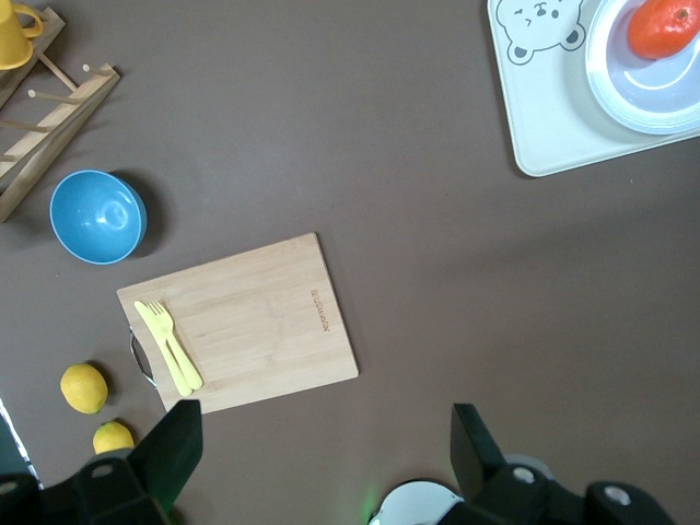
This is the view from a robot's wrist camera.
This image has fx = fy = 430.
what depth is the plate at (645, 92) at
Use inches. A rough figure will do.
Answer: 23
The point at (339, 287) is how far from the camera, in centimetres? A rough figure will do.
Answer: 66
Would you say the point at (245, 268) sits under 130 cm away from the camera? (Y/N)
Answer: Y.
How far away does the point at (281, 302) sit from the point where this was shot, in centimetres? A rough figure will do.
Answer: 65
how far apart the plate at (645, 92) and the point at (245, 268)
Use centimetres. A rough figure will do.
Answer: 62
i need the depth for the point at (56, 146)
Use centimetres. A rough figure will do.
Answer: 62
